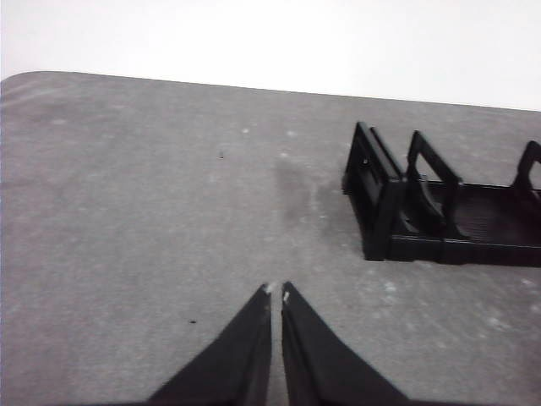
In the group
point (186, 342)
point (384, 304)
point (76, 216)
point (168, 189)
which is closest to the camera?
point (186, 342)

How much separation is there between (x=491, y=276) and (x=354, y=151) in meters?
0.167

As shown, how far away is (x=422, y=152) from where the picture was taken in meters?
0.369

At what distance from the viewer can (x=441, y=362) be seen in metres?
0.247

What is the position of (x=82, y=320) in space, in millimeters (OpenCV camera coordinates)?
(-124, 75, 246)

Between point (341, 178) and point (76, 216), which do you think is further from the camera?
point (341, 178)

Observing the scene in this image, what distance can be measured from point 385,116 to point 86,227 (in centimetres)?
50.3

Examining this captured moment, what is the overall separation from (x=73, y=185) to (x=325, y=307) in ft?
0.880

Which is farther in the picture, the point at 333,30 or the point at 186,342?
the point at 333,30

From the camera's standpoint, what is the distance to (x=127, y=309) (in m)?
0.257

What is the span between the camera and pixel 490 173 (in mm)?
499

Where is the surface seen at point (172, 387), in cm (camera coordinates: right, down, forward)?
(-1.9, 3.4, 7.1)

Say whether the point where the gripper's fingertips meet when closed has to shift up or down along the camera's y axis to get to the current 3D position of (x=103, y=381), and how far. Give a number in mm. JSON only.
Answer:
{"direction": "down", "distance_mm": 69}

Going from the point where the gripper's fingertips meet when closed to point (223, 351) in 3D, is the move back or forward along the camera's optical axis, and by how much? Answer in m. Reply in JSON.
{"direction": "back", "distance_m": 0.041}

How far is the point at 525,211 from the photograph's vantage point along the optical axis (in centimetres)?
41.1

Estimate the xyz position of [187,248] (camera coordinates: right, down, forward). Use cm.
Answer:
(-7.4, 3.7, 31.4)

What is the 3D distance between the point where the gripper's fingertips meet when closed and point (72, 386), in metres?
0.158

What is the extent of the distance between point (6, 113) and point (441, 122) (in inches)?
25.51

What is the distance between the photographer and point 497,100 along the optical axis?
745 mm

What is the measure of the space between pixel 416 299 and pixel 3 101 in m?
0.588

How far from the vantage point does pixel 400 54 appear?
2.261ft

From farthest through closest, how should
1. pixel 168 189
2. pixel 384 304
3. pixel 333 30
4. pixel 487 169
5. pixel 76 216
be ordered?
pixel 333 30 > pixel 487 169 > pixel 168 189 > pixel 76 216 > pixel 384 304

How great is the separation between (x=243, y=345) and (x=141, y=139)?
0.438 meters

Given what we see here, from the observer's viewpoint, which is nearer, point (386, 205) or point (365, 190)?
point (386, 205)

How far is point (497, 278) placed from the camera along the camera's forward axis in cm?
32.3

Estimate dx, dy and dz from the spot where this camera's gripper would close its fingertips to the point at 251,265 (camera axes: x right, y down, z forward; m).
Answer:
(-0.021, 0.020, 0.181)

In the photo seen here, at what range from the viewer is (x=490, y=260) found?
1.103 ft
